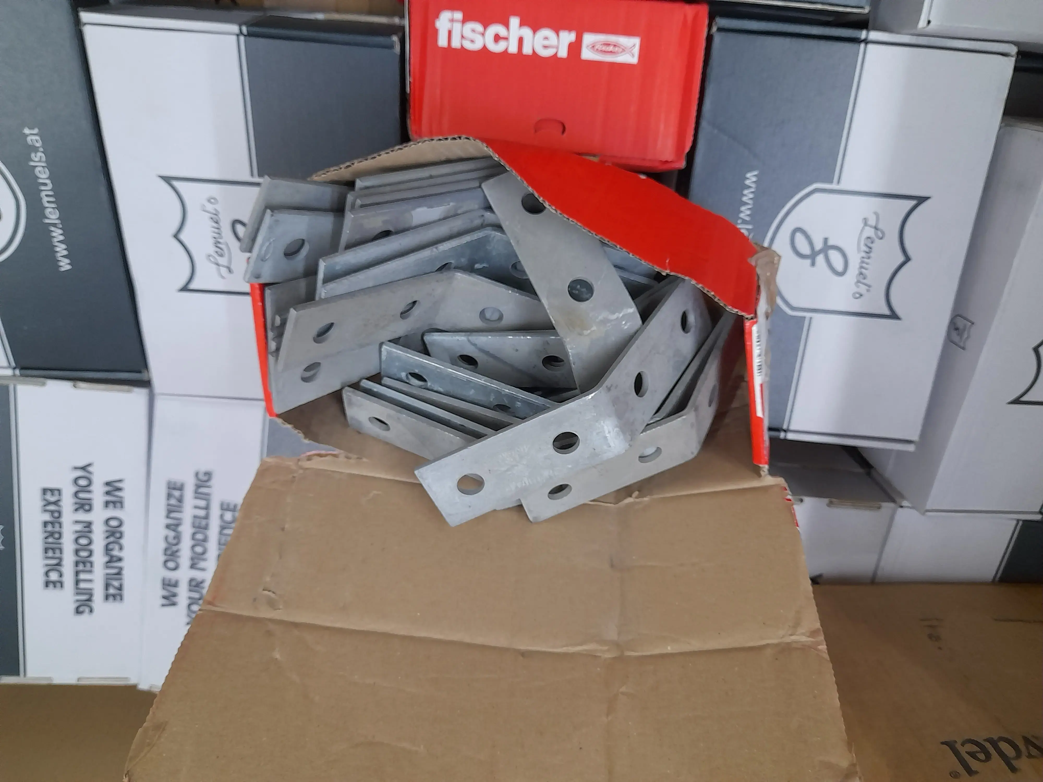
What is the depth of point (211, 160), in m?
0.584
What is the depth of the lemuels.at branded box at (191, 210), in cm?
61.6
